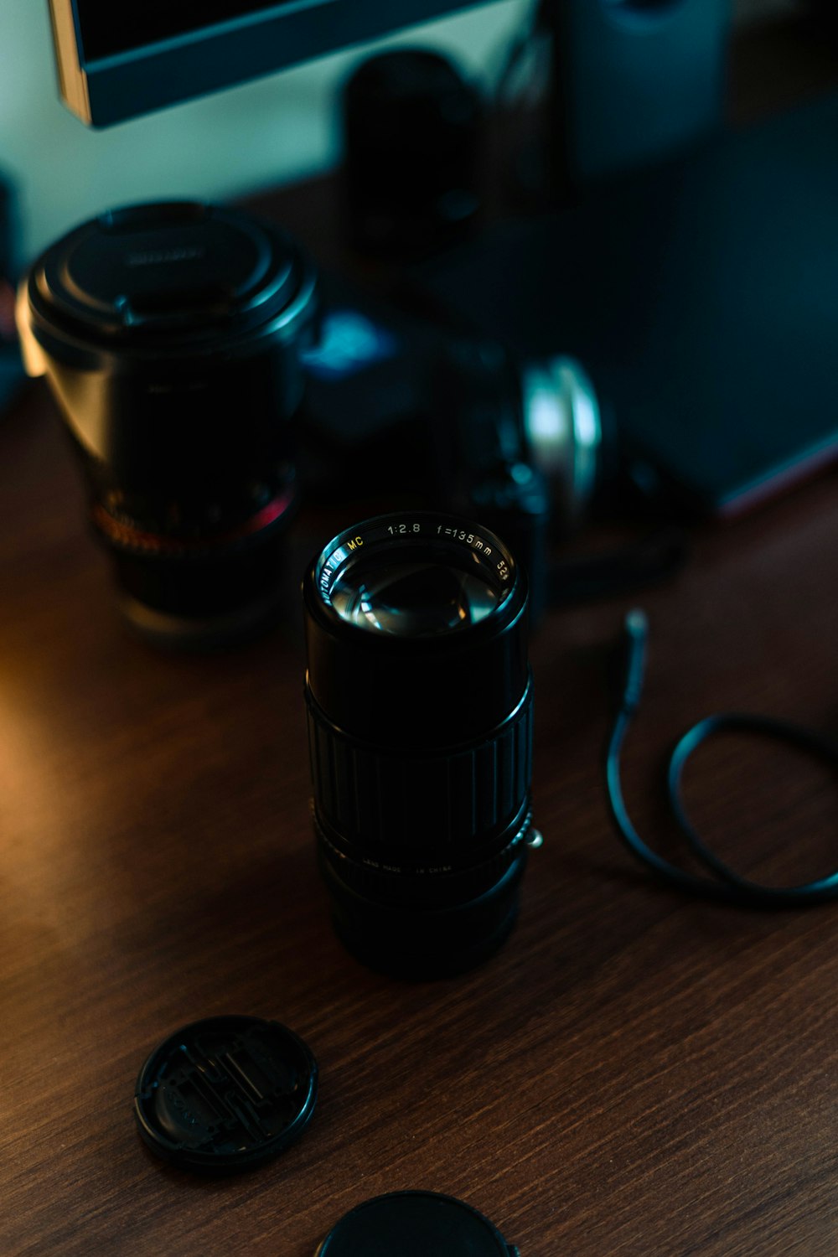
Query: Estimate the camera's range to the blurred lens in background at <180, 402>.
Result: I'd say 25.4 in.
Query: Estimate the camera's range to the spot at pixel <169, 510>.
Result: I'd say 26.9 in.
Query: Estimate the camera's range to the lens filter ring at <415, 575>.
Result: I'd say 22.5 in.
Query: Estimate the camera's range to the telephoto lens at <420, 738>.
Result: I'd say 22.0 in.
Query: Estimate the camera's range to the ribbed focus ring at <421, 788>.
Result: I'd say 22.4 in.
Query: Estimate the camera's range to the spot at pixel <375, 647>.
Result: I'd say 21.4 in.
